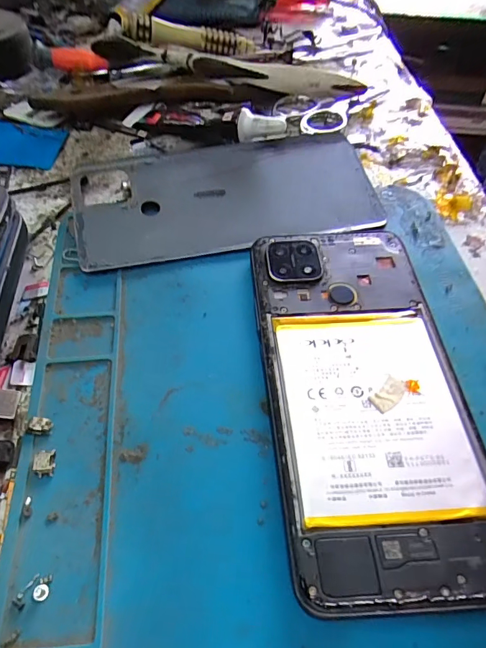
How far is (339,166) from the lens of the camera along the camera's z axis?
0.246 meters

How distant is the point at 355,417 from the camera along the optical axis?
147 mm

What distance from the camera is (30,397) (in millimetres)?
156

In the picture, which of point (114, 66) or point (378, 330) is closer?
point (378, 330)

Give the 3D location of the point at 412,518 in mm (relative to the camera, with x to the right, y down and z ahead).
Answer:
(54, 62, 123)

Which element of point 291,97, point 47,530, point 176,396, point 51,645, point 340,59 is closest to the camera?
point 51,645

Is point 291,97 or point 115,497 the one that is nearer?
point 115,497

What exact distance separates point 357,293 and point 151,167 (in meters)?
0.133

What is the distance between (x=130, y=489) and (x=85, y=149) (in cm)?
22.0

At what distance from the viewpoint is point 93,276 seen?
0.196 metres

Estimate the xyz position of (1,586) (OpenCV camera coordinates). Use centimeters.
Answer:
(-7.5, 8.1, 11.0)

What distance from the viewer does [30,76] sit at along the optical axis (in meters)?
0.316

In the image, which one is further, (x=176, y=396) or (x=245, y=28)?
(x=245, y=28)

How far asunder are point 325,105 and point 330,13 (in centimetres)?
17.2

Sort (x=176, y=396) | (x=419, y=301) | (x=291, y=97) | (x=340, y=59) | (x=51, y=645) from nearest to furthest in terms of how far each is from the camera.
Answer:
(x=51, y=645)
(x=176, y=396)
(x=419, y=301)
(x=291, y=97)
(x=340, y=59)

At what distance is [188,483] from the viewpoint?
0.448 feet

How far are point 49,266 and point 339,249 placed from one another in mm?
141

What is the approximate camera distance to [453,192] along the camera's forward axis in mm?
245

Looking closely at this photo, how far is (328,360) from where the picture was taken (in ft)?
0.531

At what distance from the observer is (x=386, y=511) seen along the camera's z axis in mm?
125

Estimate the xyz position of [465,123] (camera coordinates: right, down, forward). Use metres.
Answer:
(0.529, -0.466, 1.086)

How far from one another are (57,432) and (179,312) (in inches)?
2.90

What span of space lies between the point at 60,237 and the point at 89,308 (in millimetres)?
52
